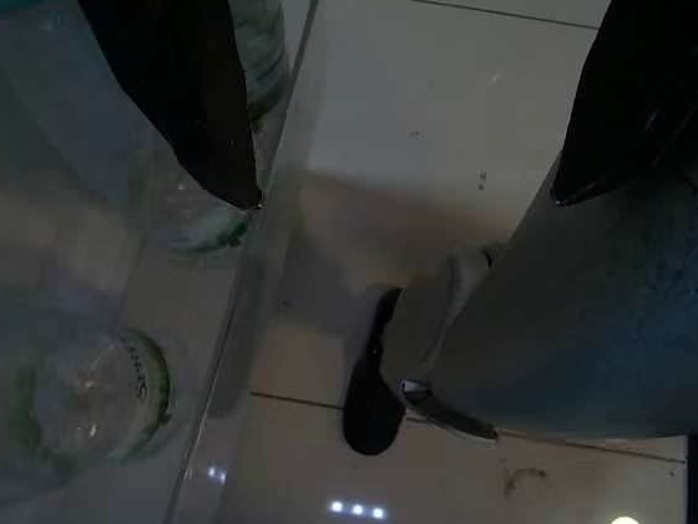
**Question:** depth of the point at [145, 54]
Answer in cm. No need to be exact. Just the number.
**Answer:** 7

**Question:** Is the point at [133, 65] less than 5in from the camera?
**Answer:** yes

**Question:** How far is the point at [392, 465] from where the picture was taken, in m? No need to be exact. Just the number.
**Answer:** 0.57

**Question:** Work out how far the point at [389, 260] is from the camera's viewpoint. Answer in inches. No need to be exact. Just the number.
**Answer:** 24

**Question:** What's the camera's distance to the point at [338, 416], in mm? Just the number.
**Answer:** 578

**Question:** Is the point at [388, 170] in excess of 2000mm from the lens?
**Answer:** no

